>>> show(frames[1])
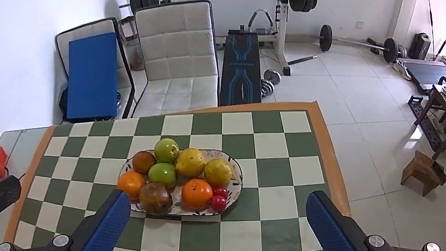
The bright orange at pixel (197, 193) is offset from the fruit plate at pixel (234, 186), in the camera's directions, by 0.07 m left, 0.00 m down and 0.04 m back.
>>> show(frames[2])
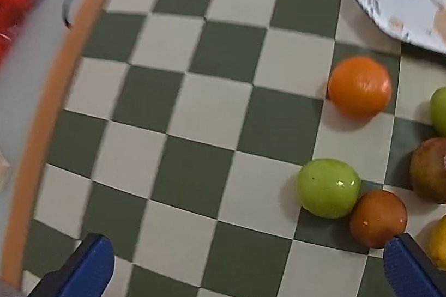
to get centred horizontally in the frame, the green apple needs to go left.
